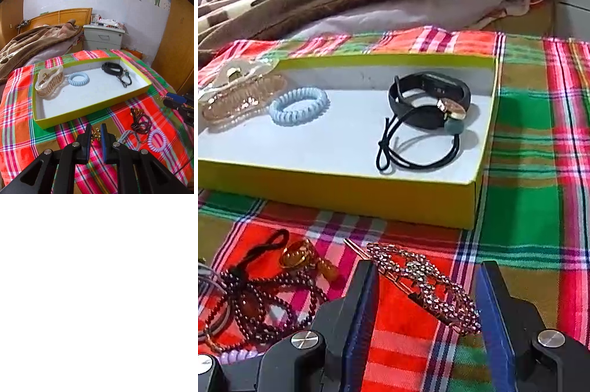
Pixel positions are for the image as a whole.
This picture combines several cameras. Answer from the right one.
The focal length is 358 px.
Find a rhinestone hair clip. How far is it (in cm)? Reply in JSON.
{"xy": [427, 286], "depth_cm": 12.4}
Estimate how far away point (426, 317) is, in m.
0.154
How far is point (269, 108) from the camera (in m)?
0.306
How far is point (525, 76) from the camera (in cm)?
30.5
